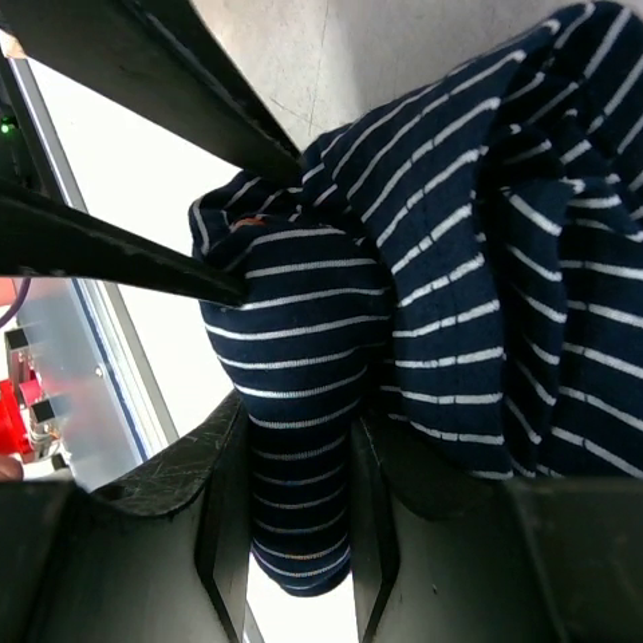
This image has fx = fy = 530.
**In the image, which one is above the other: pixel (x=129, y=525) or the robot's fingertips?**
the robot's fingertips

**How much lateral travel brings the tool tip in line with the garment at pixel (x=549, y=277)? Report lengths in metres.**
0.040 metres right

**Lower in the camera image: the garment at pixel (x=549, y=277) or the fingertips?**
the fingertips

